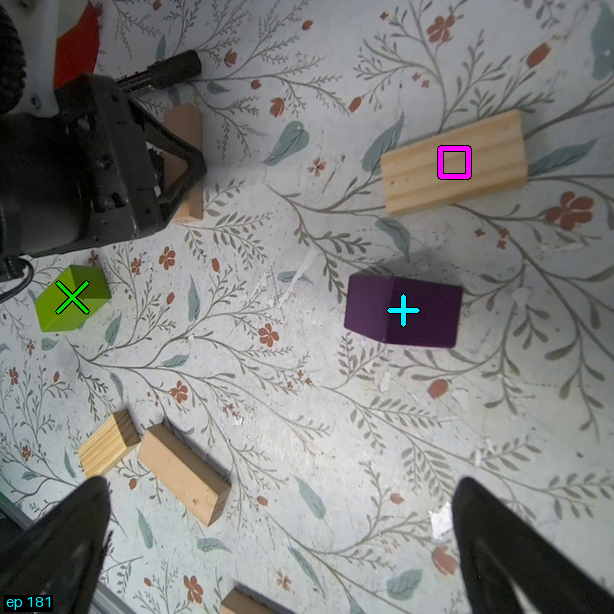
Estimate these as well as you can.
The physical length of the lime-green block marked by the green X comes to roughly 0.07 m.
